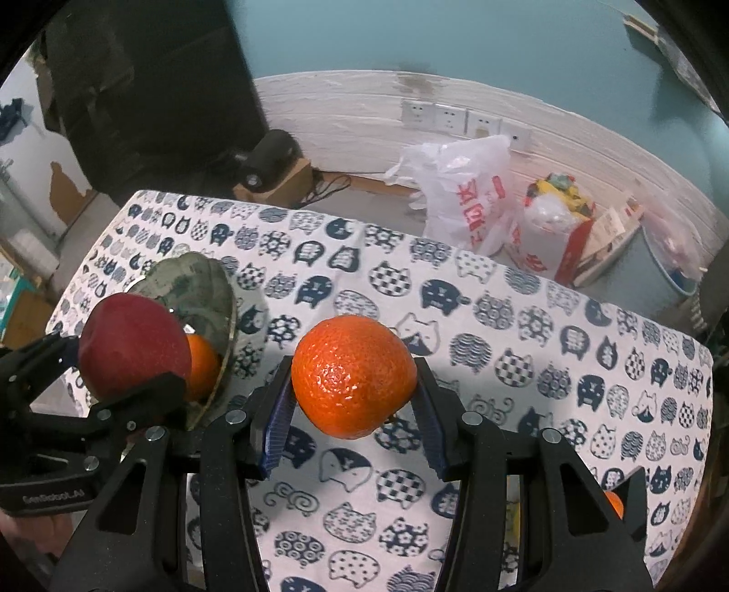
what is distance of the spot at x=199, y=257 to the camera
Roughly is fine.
288 mm

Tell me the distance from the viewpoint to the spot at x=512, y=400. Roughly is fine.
212 mm

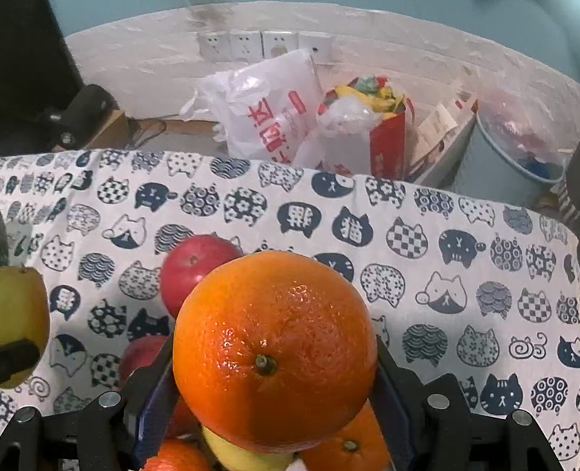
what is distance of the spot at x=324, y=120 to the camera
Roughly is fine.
566 mm

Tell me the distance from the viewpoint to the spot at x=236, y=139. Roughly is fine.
683 mm

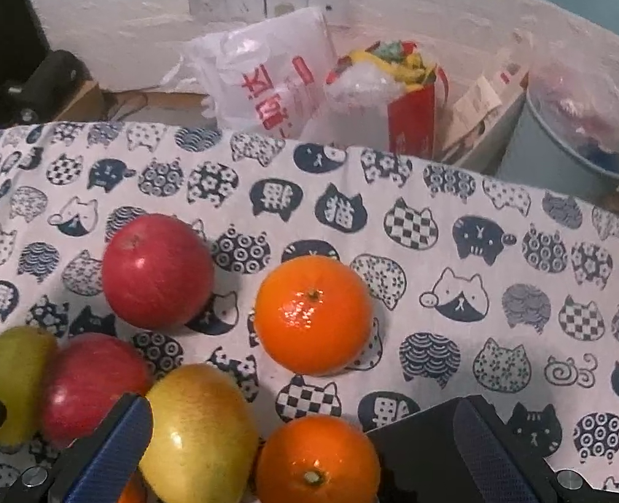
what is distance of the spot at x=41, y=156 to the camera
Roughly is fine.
292 mm

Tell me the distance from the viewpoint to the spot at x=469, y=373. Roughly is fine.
219 mm

